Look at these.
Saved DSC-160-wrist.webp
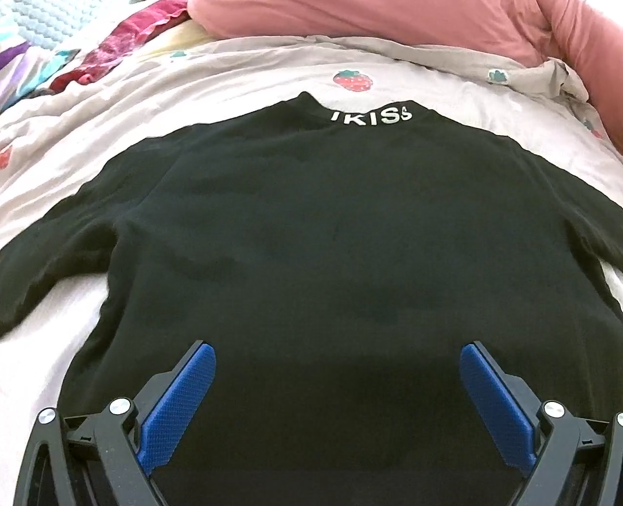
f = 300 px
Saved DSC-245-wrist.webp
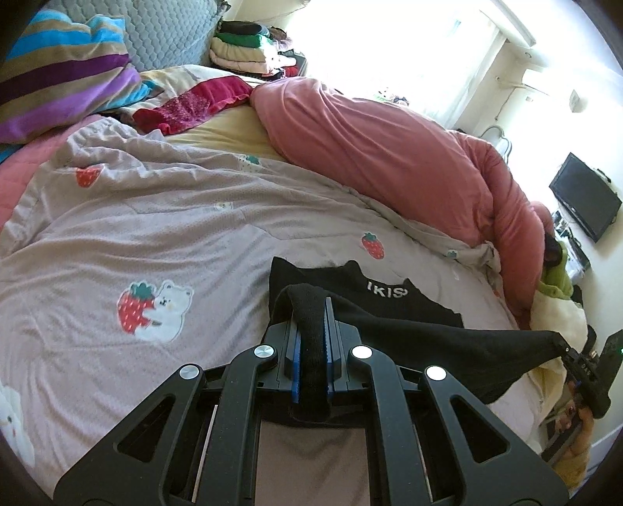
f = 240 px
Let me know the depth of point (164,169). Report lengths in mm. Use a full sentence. The z-distance from the camera to point (164,169) is 340 millimetres.
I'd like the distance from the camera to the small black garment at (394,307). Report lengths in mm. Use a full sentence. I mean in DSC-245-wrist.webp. The camera is separated from the small black garment at (394,307) by 381 millimetres.
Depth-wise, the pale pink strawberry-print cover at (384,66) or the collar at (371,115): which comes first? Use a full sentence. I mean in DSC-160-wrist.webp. Between the pale pink strawberry-print cover at (384,66) and the collar at (371,115), the lens is nearest to the collar.
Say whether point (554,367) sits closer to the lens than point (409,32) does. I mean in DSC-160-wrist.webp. Yes.
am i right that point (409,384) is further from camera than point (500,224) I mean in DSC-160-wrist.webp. No.
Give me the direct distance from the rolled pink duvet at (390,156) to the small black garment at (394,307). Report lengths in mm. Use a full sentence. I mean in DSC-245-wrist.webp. Going straight from the rolled pink duvet at (390,156) to the small black garment at (394,307) covers 341 millimetres.
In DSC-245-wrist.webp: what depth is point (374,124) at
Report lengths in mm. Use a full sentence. The distance between the lens and point (374,124) is 511 millimetres.
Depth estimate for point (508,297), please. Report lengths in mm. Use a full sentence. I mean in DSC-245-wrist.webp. The distance between the lens and point (508,297) is 580 millimetres.
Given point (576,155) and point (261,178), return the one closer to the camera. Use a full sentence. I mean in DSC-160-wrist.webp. Of point (576,155) and point (261,178), the one in front from the camera's view is point (261,178).
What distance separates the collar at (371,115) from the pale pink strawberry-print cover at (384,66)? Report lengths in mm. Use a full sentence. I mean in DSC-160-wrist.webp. The distance from the collar at (371,115) to the pale pink strawberry-print cover at (384,66) is 193 millimetres.
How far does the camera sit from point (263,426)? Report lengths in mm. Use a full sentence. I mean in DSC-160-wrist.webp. The camera sees point (263,426) at a depth of 122 millimetres.
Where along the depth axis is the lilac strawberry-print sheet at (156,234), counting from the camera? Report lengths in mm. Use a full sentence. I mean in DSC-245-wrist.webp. The depth of the lilac strawberry-print sheet at (156,234) is 280 millimetres.
